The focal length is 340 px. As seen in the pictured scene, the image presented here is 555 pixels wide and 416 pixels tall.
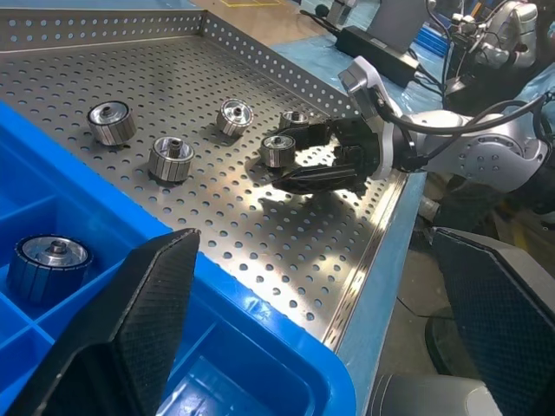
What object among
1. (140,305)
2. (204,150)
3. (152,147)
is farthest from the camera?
(204,150)

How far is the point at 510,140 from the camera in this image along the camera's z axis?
0.965 feet

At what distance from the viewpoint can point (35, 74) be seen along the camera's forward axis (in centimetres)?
31.8

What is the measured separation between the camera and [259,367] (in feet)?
0.546

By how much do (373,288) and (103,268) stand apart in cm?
20.5

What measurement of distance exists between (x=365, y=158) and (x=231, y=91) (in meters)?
0.226

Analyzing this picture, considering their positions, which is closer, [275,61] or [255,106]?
[255,106]

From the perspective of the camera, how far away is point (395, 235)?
1.161 ft

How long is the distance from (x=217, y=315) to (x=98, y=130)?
0.642ft

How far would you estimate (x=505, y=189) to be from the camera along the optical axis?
1.053 feet

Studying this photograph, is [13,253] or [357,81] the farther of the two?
[357,81]

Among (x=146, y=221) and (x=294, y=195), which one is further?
(x=294, y=195)

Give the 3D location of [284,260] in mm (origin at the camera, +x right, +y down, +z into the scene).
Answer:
(4, 38, 272)

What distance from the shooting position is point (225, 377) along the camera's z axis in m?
0.183

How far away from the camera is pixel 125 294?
0.064 m

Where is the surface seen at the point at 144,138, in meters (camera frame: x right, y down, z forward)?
(-0.124, -0.069, 0.313)

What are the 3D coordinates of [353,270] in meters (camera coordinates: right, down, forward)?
(0.064, 0.051, 0.294)

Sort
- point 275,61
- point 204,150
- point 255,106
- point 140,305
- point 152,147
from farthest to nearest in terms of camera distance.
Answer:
point 275,61
point 255,106
point 204,150
point 152,147
point 140,305

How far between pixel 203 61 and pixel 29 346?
443 mm

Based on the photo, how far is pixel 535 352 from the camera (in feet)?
0.205

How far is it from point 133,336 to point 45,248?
143mm

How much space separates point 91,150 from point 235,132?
0.144m

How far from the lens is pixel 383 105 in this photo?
28.9 cm
